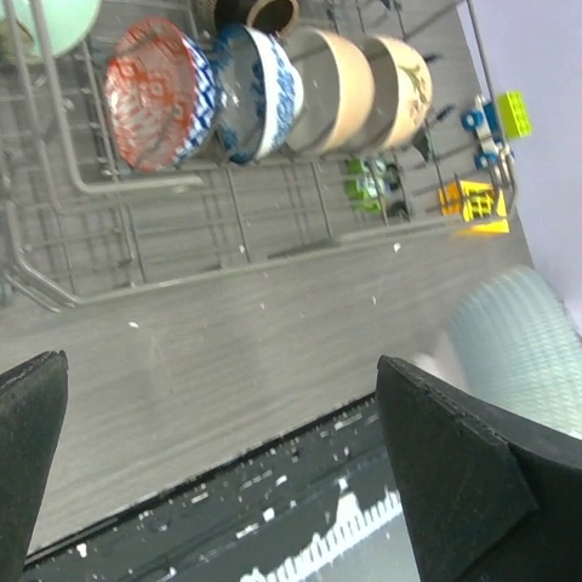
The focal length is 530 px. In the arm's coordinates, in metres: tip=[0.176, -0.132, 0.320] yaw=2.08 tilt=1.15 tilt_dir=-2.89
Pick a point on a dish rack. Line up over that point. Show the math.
Dish rack: pixel (102, 233)
Going straight down, the gripper lands at: (26, 386)
Gap right in the picture ≈ 0.053 m
Gap up in the picture ≈ 0.134 m
Picture right, in the arm's axes = (cos(yaw), sin(yaw)) = (cos(2.08), sin(2.08)) = (-0.487, 0.873)
Picture up, in the arm's axes = (-sin(yaw), cos(yaw)) = (-0.873, -0.487)
Move = gap right × picture right + gap up × picture up = 0.053 × (-0.487, 0.873) + 0.134 × (-0.873, -0.487) = (-0.143, -0.019) m
Target = tip + move = (0.176, -0.132) + (-0.143, -0.019) = (0.033, -0.151) m
Distance to move = √((-0.143)² + (-0.019)²) = 0.144 m
Lined up to begin with (within 0.02 m)? 0.144 ≥ 0.02, so no
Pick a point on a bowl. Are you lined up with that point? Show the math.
Bowl: pixel (159, 81)
Going straight down, the gripper lands at: (26, 386)
Gap right in the picture ≈ 0.064 m
Gap up in the picture ≈ 0.233 m
Picture right, in the arm's axes = (cos(yaw), sin(yaw)) = (cos(2.08), sin(2.08)) = (-0.487, 0.873)
Picture up, in the arm's axes = (-sin(yaw), cos(yaw)) = (-0.873, -0.487)
Move = gap right × picture right + gap up × picture up = 0.064 × (-0.487, 0.873) + 0.233 × (-0.873, -0.487) = (-0.235, -0.058) m
Target = tip + move = (0.176, -0.132) + (-0.235, -0.058) = (-0.059, -0.190) m
Distance to move = √((-0.235)² + (-0.058)²) = 0.242 m
Lined up (within 0.02 m)? 0.242 ≥ 0.02, so no
